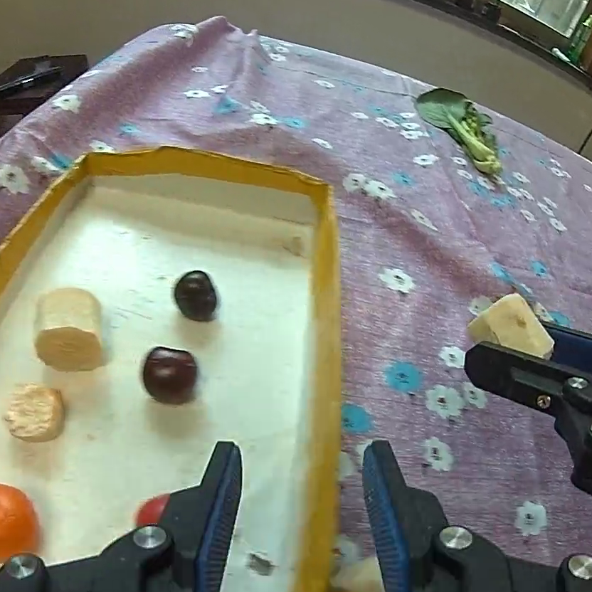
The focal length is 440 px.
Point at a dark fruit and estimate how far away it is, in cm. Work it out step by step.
Location: (170, 369)
Edge pixels: (142, 371), (196, 380)
Size in the image = sqrt((196 - 142)^2 + (380 - 371)^2) = 55 px
Real size: about 2.7 cm
Distance from the camera = focal length * real size / size in the image = 440 * 2.7 / 55 = 21.6 cm
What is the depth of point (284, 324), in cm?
26.2
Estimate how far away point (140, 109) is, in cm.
37.4
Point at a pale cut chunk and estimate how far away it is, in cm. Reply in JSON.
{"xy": [67, 324], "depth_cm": 19.0}
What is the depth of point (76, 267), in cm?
24.9
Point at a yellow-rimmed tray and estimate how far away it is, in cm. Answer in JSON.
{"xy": [119, 228], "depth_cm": 27.6}
